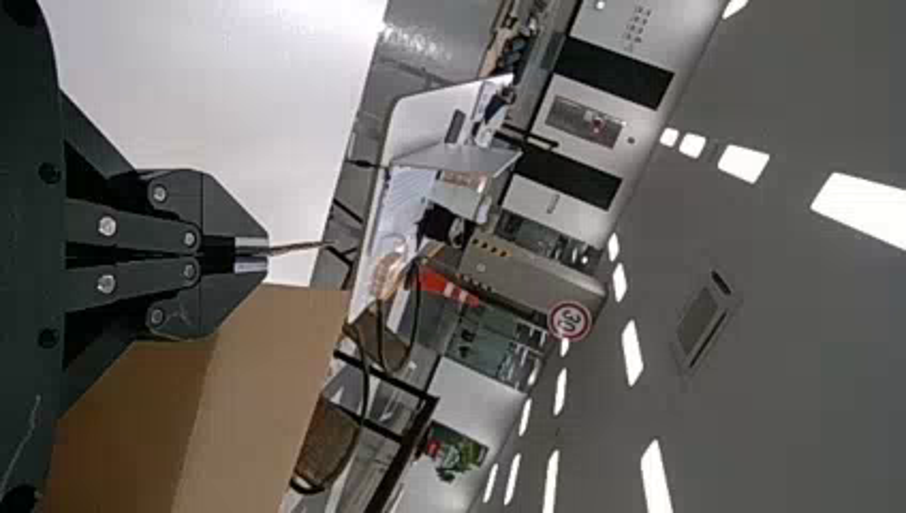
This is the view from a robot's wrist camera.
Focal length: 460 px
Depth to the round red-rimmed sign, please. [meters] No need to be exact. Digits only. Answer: 5.2
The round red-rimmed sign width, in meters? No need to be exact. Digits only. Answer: 0.5
